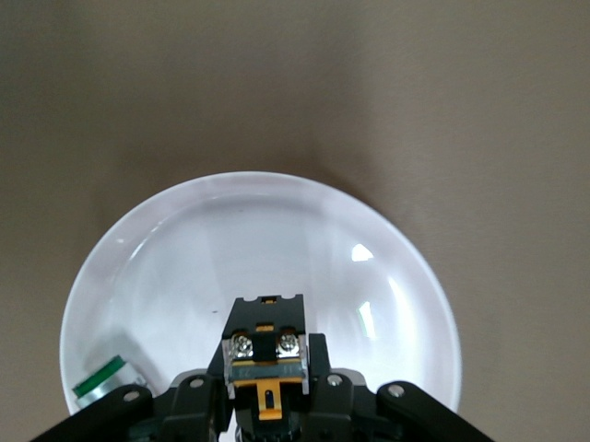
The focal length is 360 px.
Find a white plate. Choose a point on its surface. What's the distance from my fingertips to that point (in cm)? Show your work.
Where the fingertips would meet: pixel (273, 352), depth ≈ 16.4 cm
White plate: pixel (216, 239), depth ≈ 17.3 cm
Ahead = object depth - fingertip depth = 17.3 - 16.4 = 0.9 cm
Right of the fingertips ≈ -2.8 cm
Down from the fingertips ≈ -5.1 cm
Straight-line distance = sqrt(ahead^2 + right^2 + down^2) = sqrt(0.9^2 + (-2.8)^2 + (-5.1)^2) = 5.9 cm
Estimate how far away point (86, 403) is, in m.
0.157
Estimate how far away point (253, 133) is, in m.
0.170
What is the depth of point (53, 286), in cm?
18.5
